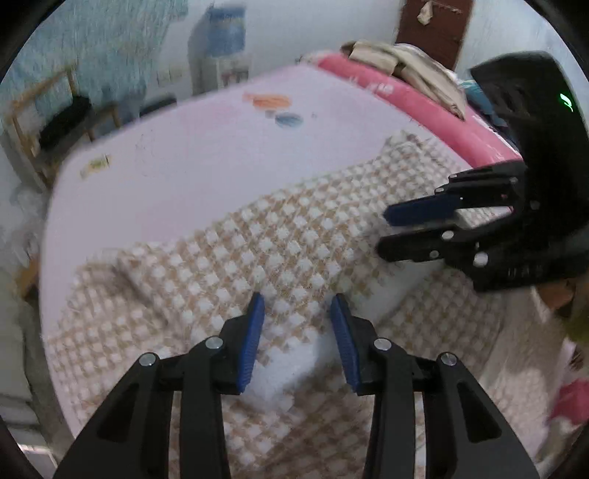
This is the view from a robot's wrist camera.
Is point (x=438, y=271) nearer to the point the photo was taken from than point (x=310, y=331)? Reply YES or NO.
NO
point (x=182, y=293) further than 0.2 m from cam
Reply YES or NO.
NO
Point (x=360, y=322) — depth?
In this image, the depth of point (x=360, y=322) is roughly 0.095 m.
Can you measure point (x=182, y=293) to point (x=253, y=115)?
The straight-line distance between point (x=182, y=293) and point (x=253, y=115) is 0.278 m.
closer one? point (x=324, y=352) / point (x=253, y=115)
Checking point (x=324, y=352) against point (x=253, y=115), the one with less depth is point (x=324, y=352).
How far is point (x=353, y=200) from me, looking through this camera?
The range from the camera to point (x=353, y=200) is 0.164 m.
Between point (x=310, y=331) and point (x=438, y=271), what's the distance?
Straight-line distance, point (x=310, y=331) to point (x=438, y=271): 0.106 m.
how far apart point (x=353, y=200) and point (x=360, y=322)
Going straight from point (x=353, y=200) to point (x=360, y=322) covers 0.099 m.
